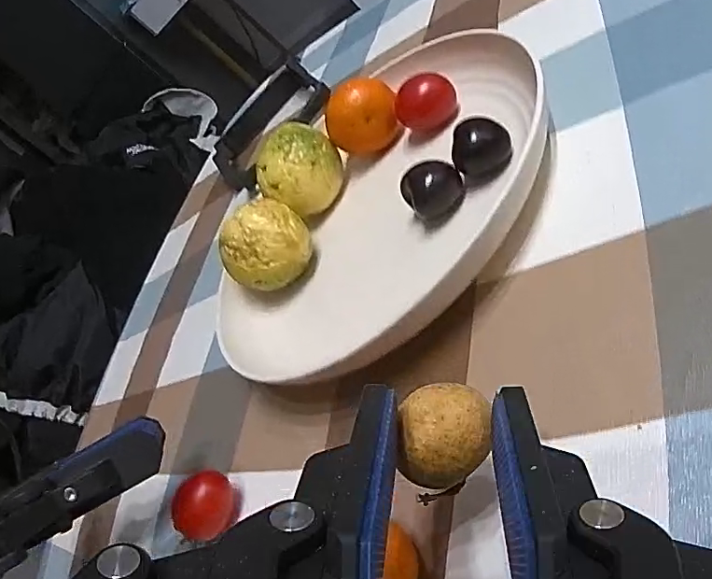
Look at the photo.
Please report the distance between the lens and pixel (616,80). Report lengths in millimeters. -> 209 mm.
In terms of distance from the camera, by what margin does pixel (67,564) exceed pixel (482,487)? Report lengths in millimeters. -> 198 mm.
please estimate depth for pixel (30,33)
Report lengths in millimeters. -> 1820 mm.
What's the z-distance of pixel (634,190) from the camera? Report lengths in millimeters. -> 175 mm.
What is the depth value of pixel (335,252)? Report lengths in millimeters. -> 287 mm.
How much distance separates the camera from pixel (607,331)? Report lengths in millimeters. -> 155 mm.
